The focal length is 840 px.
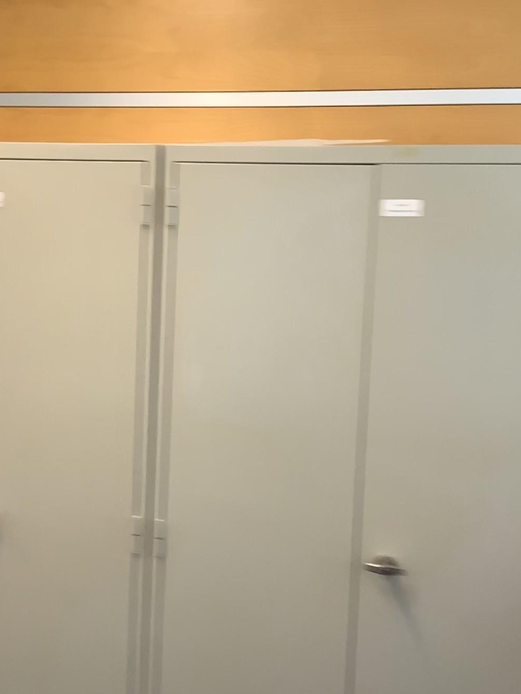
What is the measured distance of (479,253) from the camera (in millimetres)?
1832

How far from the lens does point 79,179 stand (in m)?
1.98

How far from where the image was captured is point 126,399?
201cm

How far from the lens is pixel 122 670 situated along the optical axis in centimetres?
208

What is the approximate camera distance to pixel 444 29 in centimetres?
227

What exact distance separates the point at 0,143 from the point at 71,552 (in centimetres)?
103

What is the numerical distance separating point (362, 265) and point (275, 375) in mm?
321

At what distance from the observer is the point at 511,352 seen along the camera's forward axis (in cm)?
184

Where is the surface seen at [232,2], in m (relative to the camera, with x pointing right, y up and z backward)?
(-0.08, 0.99, -2.38)

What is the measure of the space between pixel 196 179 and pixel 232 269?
23 centimetres

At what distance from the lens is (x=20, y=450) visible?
82.1 inches

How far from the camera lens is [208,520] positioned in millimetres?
2007

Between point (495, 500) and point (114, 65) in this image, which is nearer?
point (495, 500)

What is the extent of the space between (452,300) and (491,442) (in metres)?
0.32

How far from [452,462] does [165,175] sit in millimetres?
926

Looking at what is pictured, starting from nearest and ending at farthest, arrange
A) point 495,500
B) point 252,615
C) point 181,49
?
1. point 495,500
2. point 252,615
3. point 181,49

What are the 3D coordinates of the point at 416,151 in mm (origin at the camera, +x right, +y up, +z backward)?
(345, 432, -1846)

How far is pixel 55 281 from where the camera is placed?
2.02 metres

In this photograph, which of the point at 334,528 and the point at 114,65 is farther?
the point at 114,65

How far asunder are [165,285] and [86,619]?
86 centimetres

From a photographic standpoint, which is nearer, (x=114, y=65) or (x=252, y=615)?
(x=252, y=615)

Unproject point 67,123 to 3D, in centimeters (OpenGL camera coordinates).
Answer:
(-59, 68, -251)

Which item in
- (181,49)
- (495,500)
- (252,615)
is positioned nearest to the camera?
(495,500)
